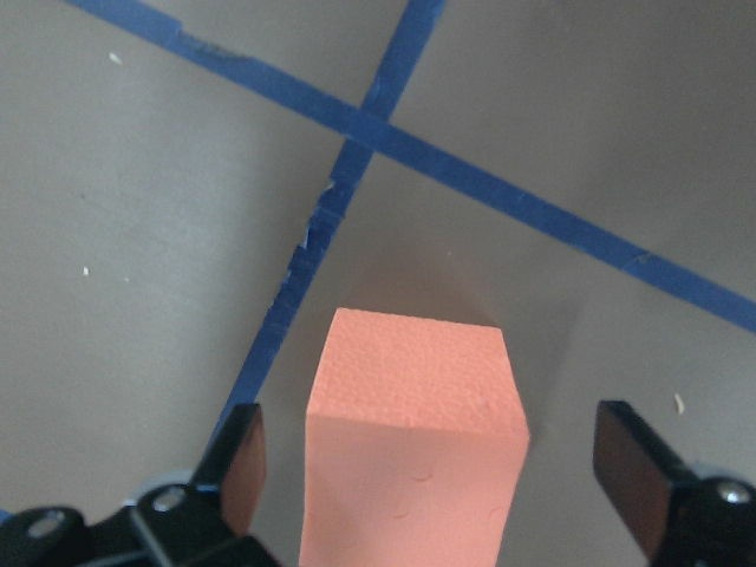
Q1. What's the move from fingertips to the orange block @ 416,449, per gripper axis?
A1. Left 0.1 inches / down 0.1 inches / back 0.6 inches.

